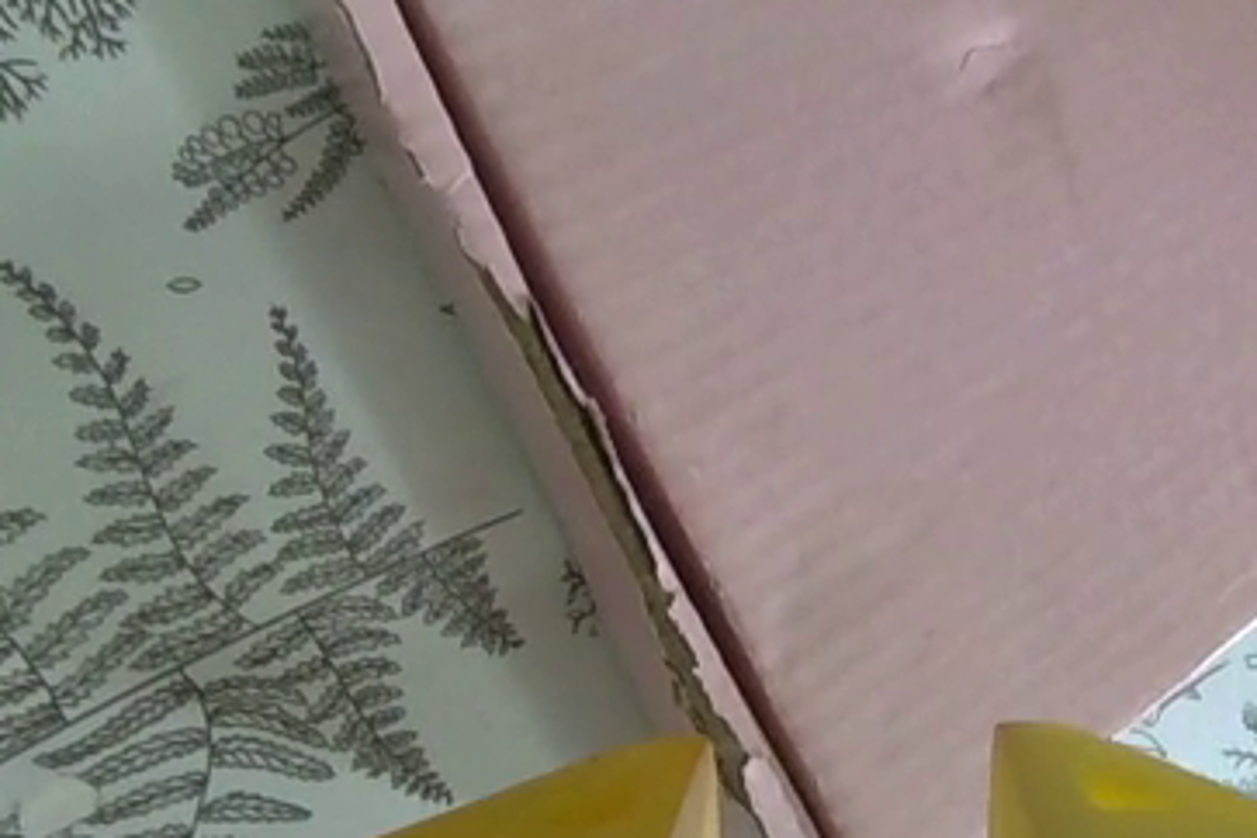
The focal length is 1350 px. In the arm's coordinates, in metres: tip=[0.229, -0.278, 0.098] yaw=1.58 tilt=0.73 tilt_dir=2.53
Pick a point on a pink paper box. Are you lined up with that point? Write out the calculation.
Pink paper box: at (1009, 102)
Spot straight below the gripper: (545, 658)
Gap right in the picture ≈ 0.047 m
Gap up in the picture ≈ 0.067 m
Picture right, in the arm's axes = (cos(yaw), sin(yaw)) = (cos(1.58), sin(1.58)) = (-0.009, 1.000)
Picture up, in the arm's axes = (-sin(yaw), cos(yaw)) = (-1.000, -0.009)
Move = gap right * picture right + gap up * picture up = 0.047 * (-0.009, 1.000) + 0.067 * (-1.000, -0.009) = (-0.067, 0.046) m
Target = tip + move = (0.229, -0.278) + (-0.067, 0.046) = (0.162, -0.232) m
Length of the move = sqrt((-0.067)^2 + 0.046^2) = 0.081 m
Lined up (within 0.02 m)? 0.081 >= 0.02, so no
